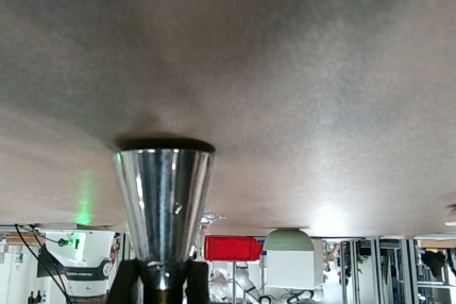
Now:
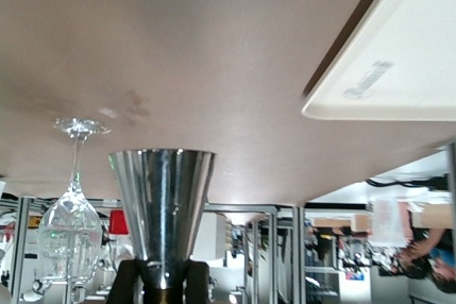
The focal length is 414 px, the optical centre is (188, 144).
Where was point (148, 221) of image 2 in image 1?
moved
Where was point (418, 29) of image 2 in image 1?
out of view
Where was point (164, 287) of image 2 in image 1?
moved
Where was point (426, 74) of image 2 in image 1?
out of view
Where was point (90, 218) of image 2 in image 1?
out of view
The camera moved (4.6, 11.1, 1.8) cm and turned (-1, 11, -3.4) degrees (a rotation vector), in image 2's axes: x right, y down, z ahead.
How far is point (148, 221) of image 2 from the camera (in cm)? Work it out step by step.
Match in image 1: it moved, so can't triangulate
Depth by eye ≈ 14.3 cm
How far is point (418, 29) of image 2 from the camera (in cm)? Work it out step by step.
Match in image 1: out of view, so can't triangulate
Depth by eye ≈ 26.0 cm
